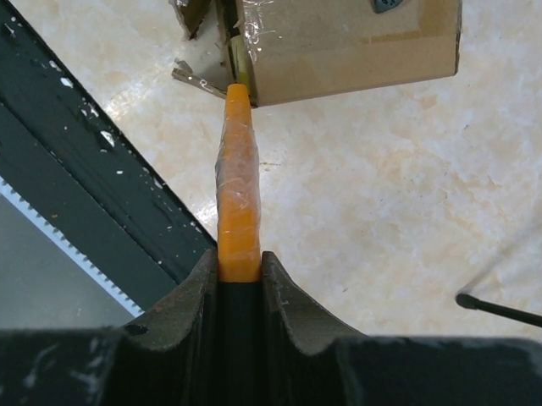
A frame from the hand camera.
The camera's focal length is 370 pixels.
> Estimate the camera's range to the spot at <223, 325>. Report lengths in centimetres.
10.3 cm.
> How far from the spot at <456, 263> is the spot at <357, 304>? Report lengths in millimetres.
139 mm.
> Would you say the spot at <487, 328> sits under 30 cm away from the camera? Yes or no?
No.
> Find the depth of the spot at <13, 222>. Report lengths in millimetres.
359 mm.
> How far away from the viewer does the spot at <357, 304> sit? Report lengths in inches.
18.8 in.
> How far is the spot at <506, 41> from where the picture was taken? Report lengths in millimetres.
395 mm.
